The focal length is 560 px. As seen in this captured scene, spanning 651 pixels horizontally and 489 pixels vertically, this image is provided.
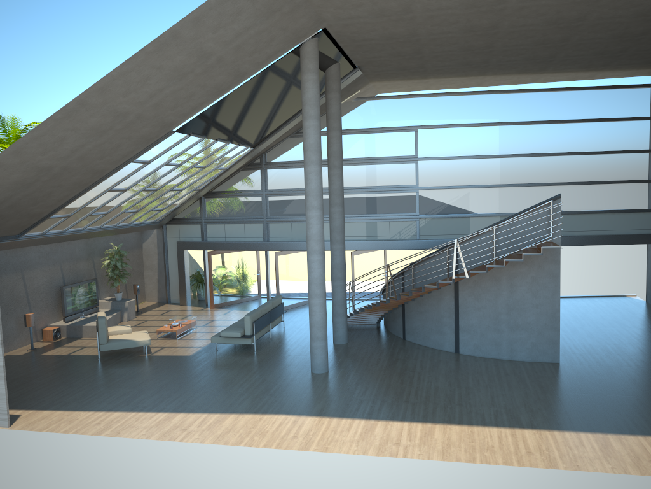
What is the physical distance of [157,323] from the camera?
678 inches

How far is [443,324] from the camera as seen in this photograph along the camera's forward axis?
13.3 m

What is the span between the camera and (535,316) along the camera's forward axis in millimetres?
12184

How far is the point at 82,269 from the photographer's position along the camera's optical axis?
1738 cm

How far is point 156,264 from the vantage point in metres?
20.6

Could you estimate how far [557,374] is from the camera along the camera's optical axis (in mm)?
11427

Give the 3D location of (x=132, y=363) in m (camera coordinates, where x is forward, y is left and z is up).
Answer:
(13.15, 4.50, -2.77)

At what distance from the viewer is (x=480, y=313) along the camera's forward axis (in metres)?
12.7

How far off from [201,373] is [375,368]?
3.78 m

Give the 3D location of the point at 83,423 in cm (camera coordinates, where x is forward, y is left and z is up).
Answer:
(971, 416, -307)

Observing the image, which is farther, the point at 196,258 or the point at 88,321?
the point at 196,258

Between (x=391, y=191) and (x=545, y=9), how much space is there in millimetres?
7761

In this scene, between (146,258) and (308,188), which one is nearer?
(308,188)

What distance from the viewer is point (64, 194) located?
12353mm

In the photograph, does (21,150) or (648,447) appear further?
(21,150)

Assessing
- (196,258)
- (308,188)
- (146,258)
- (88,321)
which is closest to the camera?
(308,188)

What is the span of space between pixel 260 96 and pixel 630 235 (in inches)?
463

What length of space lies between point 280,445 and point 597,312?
12.2m

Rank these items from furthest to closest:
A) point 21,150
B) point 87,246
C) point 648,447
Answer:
point 87,246 > point 21,150 > point 648,447

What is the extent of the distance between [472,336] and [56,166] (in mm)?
9421

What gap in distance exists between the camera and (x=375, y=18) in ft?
35.6

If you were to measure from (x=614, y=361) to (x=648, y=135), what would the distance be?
27.1ft

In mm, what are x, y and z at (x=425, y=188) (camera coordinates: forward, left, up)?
(17408, -3092, 1737)
